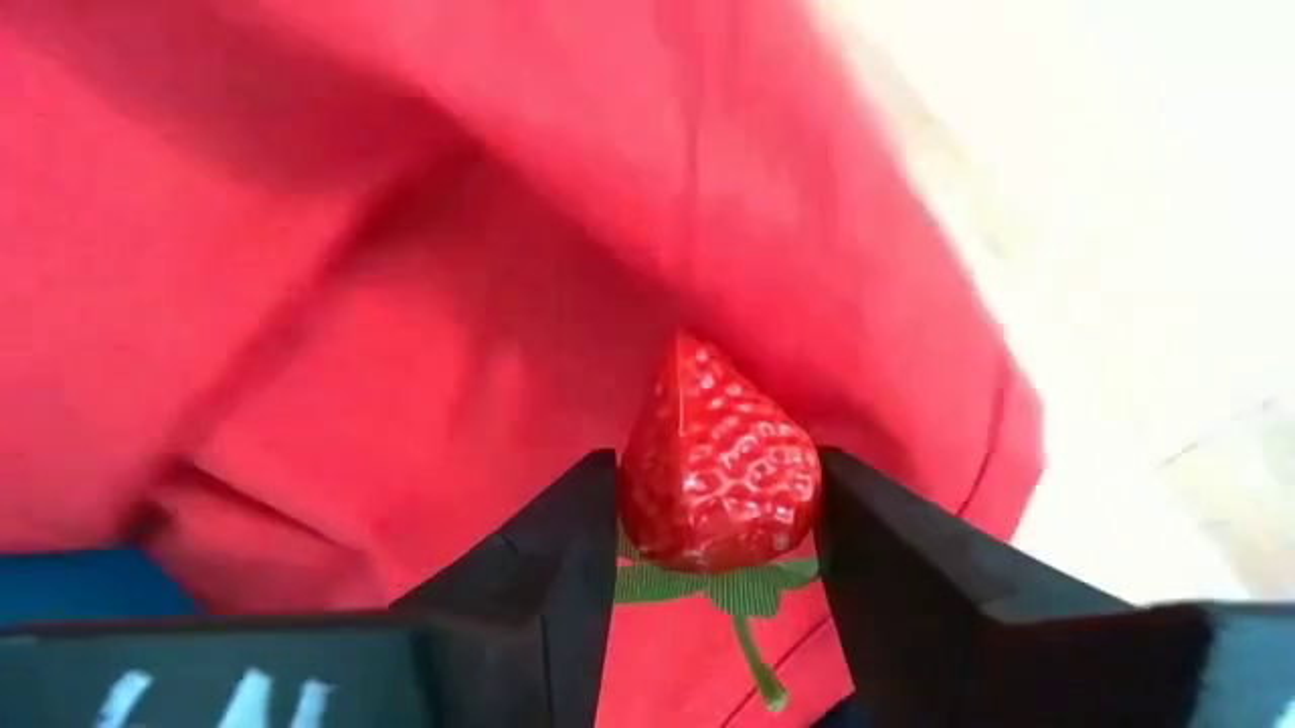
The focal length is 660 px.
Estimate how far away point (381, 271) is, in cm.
12.4
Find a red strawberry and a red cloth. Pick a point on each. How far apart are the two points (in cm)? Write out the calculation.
Red strawberry: at (721, 478), depth ≈ 8.7 cm
Red cloth: at (379, 213), depth ≈ 11.9 cm
Gap in the image plane ≈ 7.3 cm
Depth gap = 11.9 - 8.7 = 3.2 cm
Straight-line distance = √(gap in the image plane² + depth gap²) = √(7.3² + 3.2²) = 8.0 cm
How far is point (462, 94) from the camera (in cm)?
8.4
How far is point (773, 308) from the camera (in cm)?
9.1
